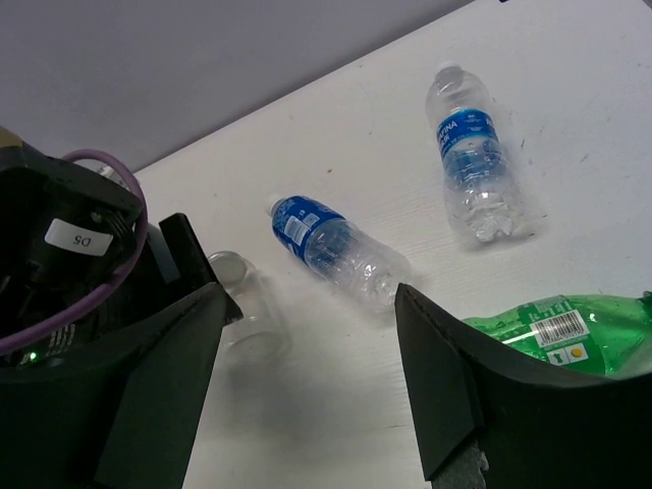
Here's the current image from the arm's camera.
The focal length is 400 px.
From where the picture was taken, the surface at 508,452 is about 62 millimetres away.
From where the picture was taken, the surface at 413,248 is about 414 millimetres away.
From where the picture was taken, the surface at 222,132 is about 716 millimetres away.
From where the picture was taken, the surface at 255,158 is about 629 millimetres away.
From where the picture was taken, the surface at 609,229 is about 332 millimetres away.
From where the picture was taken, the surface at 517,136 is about 420 millimetres away.
